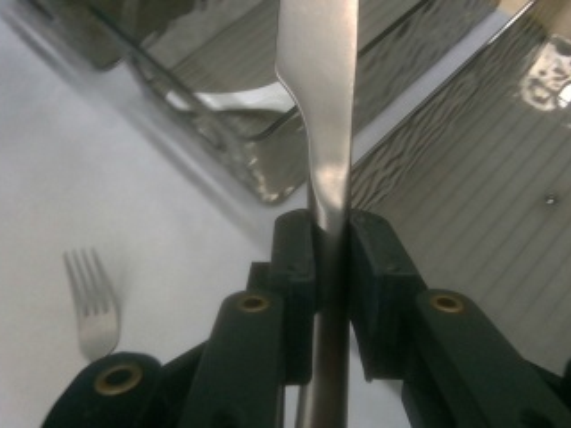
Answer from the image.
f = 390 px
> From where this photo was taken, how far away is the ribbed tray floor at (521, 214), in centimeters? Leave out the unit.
23.2
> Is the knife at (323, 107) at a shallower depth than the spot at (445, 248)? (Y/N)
Y
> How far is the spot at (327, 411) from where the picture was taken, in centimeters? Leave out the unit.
8.7
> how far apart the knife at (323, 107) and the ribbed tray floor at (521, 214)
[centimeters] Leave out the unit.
19.3
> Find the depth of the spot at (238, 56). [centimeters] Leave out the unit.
30.3
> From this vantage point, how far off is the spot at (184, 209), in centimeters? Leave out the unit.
25.4
